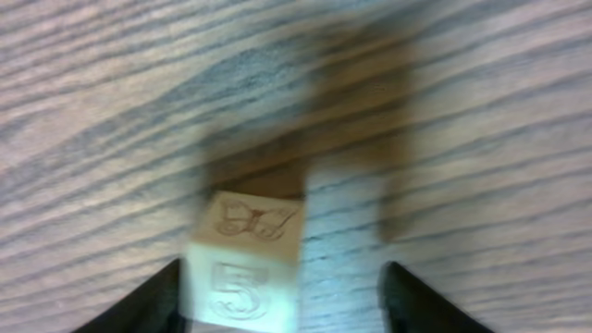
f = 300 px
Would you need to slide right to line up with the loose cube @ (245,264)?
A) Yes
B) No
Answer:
B) No
